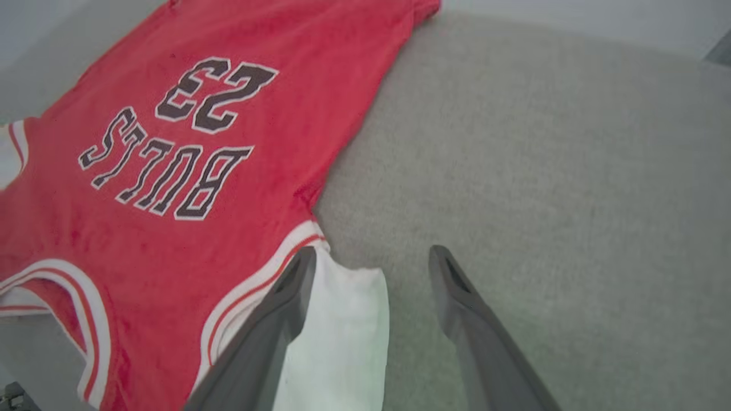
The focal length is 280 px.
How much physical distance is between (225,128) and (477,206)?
0.210 metres

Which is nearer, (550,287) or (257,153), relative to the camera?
(550,287)

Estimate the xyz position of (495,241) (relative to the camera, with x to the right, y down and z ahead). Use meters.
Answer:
(0.081, 0.023, 0.176)

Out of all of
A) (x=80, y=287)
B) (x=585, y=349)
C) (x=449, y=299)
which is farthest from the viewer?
(x=80, y=287)

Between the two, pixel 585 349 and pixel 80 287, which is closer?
pixel 585 349

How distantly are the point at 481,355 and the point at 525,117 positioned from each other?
0.201 m

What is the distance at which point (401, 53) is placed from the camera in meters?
0.264

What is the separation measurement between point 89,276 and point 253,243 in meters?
0.129

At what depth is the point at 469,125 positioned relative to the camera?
0.708 ft

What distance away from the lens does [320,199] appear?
0.667 feet

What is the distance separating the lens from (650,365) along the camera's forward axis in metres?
0.140

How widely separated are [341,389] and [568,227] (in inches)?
6.50

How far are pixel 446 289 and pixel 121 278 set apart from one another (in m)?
0.229

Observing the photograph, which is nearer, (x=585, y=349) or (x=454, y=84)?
(x=585, y=349)

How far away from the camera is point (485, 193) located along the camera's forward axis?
18.9 centimetres

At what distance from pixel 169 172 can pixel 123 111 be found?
111 millimetres

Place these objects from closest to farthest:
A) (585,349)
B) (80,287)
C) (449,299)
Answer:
(449,299)
(585,349)
(80,287)

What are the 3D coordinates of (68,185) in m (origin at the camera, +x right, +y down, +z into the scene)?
(-0.266, -0.016, 0.240)

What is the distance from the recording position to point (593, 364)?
0.472 ft

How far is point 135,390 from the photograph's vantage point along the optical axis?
0.546ft

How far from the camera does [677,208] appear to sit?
0.173m

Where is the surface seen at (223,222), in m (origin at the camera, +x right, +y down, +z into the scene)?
(-0.103, 0.014, 0.204)

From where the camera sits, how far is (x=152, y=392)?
166 mm
